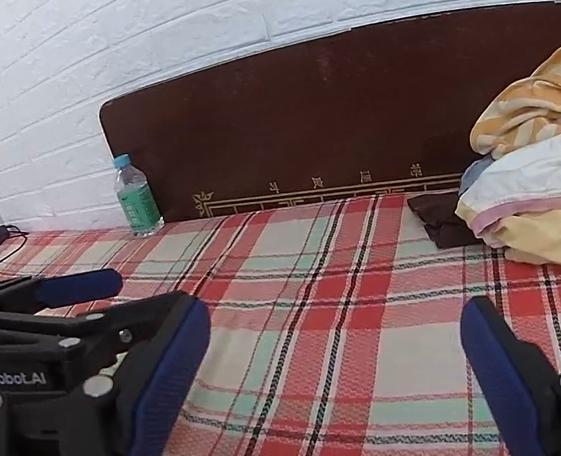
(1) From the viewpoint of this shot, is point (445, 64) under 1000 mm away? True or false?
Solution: true
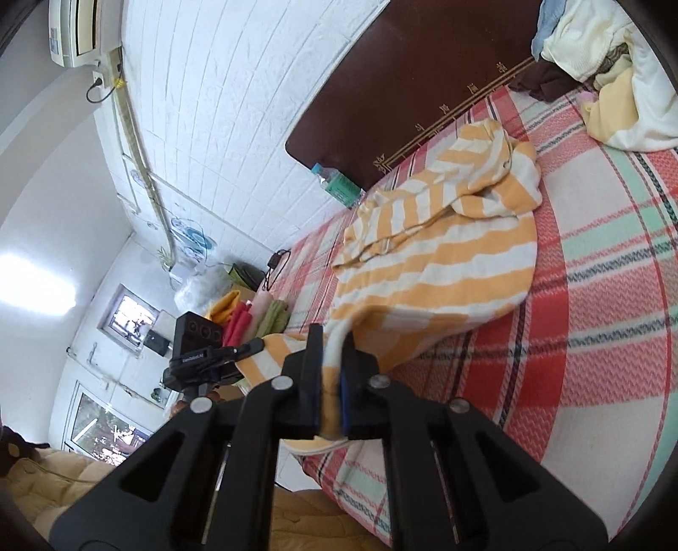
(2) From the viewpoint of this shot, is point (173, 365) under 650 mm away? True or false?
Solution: true
